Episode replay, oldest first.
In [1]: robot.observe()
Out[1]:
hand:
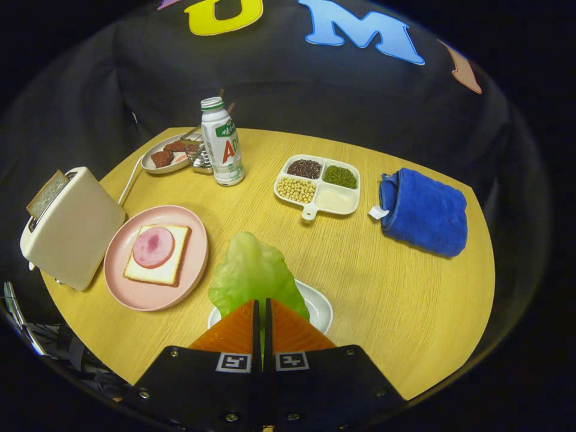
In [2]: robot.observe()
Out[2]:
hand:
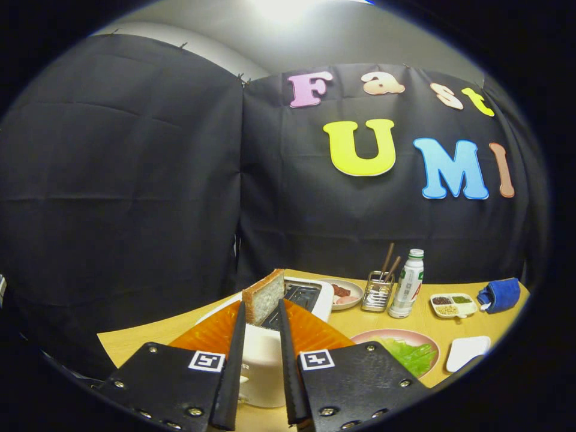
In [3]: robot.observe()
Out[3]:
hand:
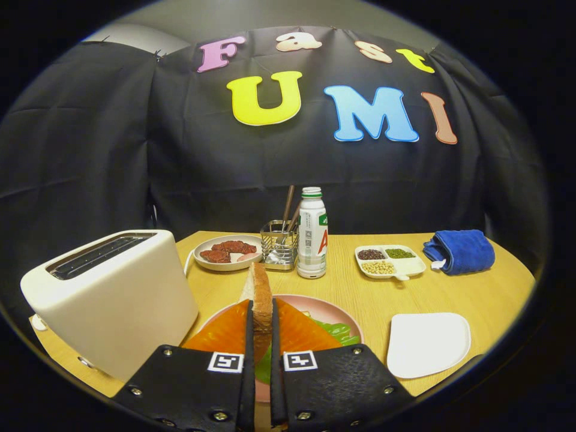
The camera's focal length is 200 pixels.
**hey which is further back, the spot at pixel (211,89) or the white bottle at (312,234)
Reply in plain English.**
In this photo, of the spot at pixel (211,89) and the white bottle at (312,234), the more distant one is the spot at pixel (211,89).

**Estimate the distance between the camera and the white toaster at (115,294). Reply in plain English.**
The white toaster at (115,294) sits 4.0 in from the camera.

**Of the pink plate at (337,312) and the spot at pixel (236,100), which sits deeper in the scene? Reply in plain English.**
Of the pink plate at (337,312) and the spot at pixel (236,100), the one farther from the camera is the spot at pixel (236,100).

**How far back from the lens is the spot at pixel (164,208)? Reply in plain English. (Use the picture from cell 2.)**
Seen from the camera, the spot at pixel (164,208) lies at a depth of 25.7 in.

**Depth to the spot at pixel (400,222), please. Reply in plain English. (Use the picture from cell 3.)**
The spot at pixel (400,222) appears at a camera distance of 26.6 in.

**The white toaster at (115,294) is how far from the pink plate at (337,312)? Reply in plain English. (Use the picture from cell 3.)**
distance from the pink plate at (337,312) to the white toaster at (115,294) is roughly 10.6 in

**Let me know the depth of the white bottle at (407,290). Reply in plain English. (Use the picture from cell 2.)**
As far as I can tell, the white bottle at (407,290) is 14.8 in from the camera.

